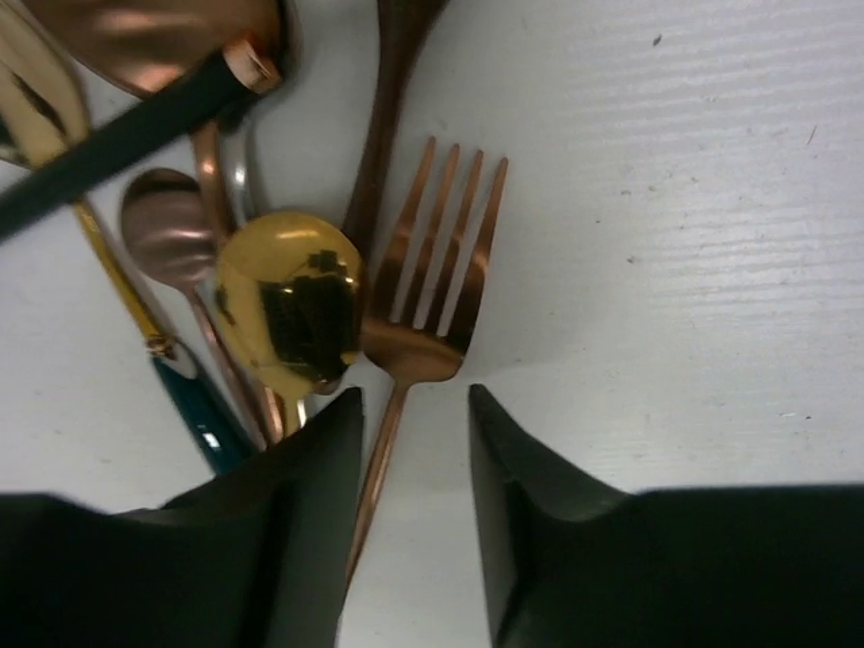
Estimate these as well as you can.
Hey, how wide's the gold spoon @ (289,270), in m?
0.04 m or so.
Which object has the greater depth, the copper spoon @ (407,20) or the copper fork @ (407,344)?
My answer is the copper fork.
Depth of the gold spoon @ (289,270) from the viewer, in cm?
Its depth is about 12 cm.
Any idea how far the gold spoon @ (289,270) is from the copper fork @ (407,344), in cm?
Approximately 3 cm.
